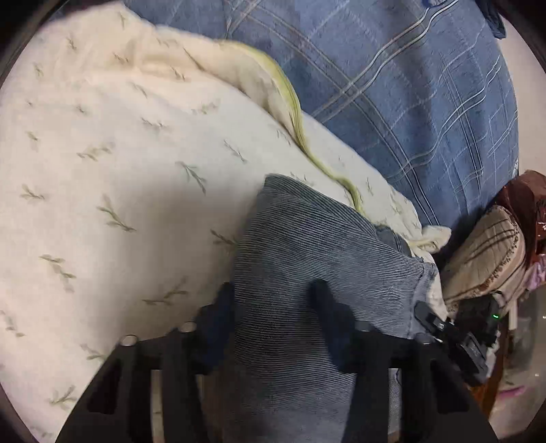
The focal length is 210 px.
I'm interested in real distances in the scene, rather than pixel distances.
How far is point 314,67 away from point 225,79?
8.8 cm

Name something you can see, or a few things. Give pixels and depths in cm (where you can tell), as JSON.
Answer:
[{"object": "blue plaid bedding", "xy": [410, 85], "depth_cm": 16.2}, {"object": "striped pillow", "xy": [485, 259]}, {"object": "pants", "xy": [307, 273], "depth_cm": 12.0}, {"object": "cream leaf-print quilt", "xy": [102, 164], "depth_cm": 10.0}]

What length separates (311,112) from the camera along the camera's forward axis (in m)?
0.196

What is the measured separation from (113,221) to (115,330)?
0.063 meters

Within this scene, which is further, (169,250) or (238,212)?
(238,212)

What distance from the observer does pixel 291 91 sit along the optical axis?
0.552ft

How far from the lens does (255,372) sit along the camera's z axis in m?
0.092

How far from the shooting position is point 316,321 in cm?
11.0

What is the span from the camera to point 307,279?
11.9 centimetres

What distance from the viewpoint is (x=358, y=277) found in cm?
13.8

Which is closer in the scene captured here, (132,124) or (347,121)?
(132,124)

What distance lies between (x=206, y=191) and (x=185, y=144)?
1.69 inches

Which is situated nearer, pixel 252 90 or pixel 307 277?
pixel 307 277

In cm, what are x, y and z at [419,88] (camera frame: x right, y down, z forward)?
(17.5, -17.2, 16.1)

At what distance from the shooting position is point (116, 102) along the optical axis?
10.9cm

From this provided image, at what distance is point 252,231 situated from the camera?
12.1cm

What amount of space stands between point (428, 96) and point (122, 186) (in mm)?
325

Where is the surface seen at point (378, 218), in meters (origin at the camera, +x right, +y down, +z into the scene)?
(0.144, -0.017, 0.265)
